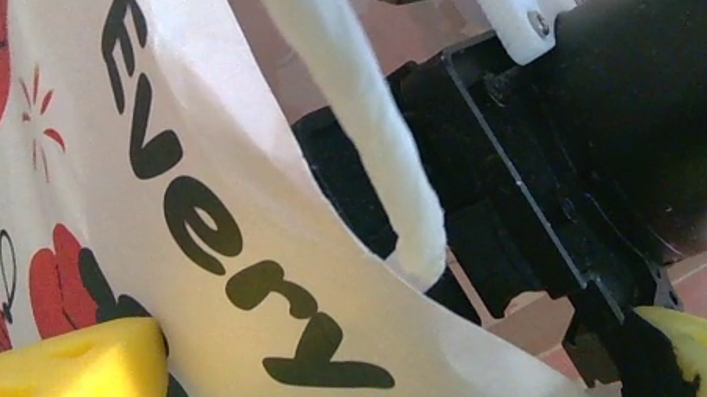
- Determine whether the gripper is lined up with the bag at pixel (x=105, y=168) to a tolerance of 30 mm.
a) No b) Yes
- a)
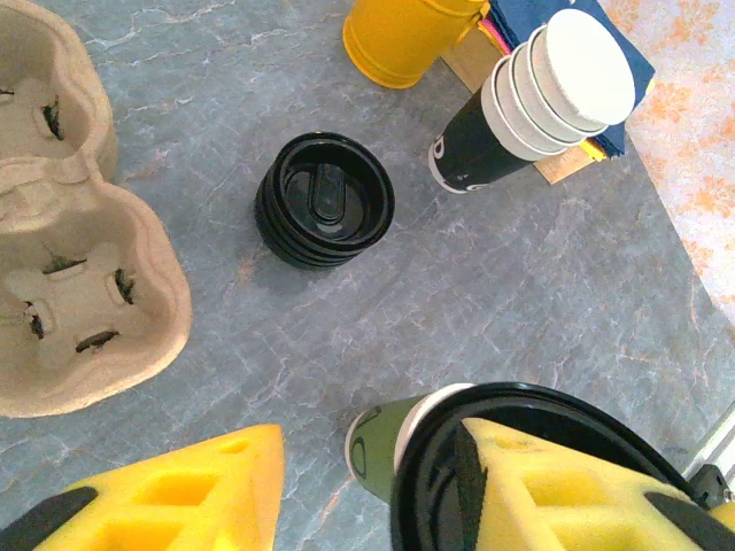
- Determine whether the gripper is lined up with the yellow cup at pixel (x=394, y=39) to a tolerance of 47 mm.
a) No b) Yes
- a)
